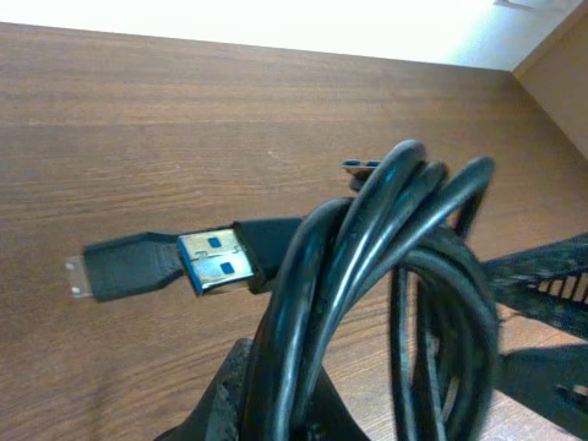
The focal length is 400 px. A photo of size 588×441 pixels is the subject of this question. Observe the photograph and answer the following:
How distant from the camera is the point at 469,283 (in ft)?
0.356

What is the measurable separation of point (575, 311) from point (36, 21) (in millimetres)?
530

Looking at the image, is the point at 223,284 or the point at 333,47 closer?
the point at 223,284

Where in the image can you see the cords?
(380, 270)

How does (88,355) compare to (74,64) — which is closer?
(88,355)

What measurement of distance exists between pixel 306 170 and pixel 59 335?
0.297 meters

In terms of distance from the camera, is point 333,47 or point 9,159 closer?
point 9,159

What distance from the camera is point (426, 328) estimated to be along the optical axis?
0.426 ft

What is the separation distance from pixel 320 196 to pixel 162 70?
0.235 meters

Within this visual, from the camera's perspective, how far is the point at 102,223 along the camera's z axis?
33.0 cm

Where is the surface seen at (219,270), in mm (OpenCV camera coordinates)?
(-21, 14, 111)

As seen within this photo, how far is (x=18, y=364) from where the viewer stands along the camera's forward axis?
0.255 metres

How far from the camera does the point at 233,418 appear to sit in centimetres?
6.0

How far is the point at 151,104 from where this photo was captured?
1.386 feet

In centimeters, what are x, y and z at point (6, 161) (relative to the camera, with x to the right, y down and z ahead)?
(-24.2, -5.0, 32.4)

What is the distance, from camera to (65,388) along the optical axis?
0.258 m

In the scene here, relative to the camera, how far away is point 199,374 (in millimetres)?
298

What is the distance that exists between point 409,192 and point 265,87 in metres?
0.464
